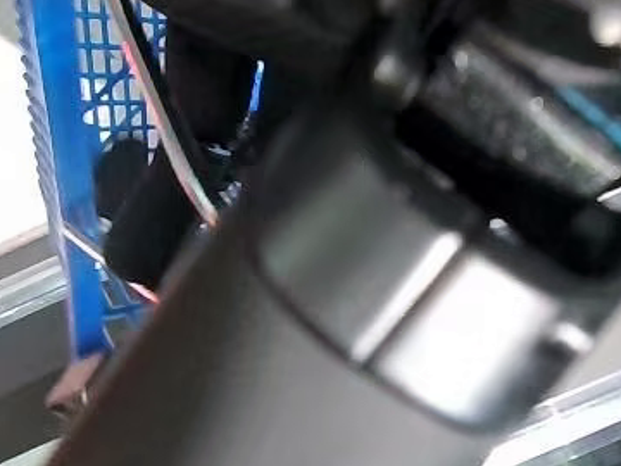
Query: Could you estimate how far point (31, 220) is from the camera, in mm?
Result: 785 mm.
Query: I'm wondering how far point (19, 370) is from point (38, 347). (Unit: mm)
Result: 60 mm.
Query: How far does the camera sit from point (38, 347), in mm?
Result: 786 mm.
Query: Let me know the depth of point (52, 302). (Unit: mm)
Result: 729 mm.
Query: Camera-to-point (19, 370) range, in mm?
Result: 813 mm.
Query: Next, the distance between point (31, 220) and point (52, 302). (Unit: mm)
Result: 129 mm.
